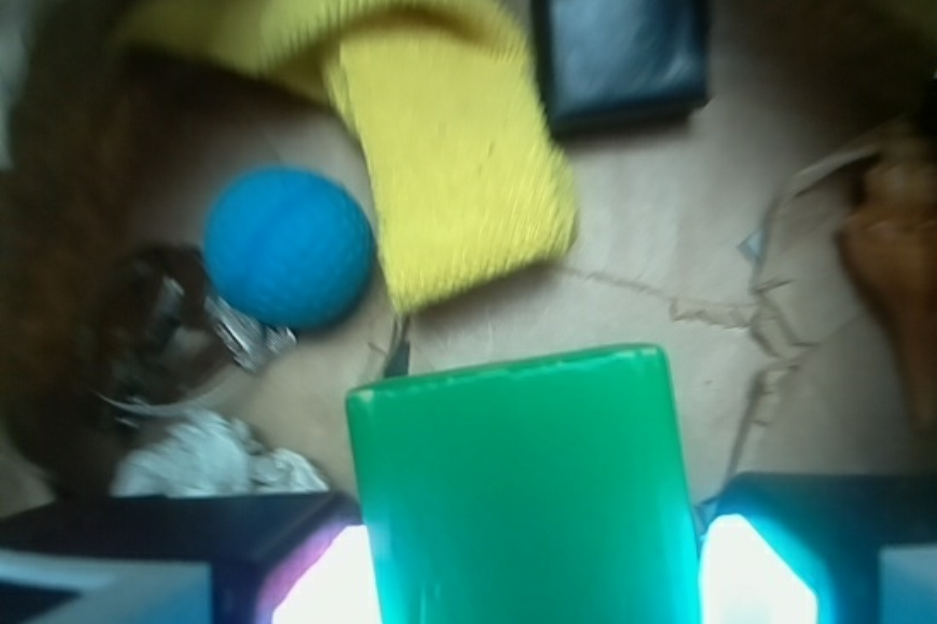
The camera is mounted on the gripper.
> Would the horizontal pixel coordinate of the centre be larger than that of the black wallet?
a: no b: yes
a
> Seen from the camera, does reaching the blue ball from its left put the hand between the black wallet and the blue ball?
a: no b: yes
a
> If the picture loses rows of pixels from its top, does the blue ball outlast the black wallet?
a: yes b: no
a
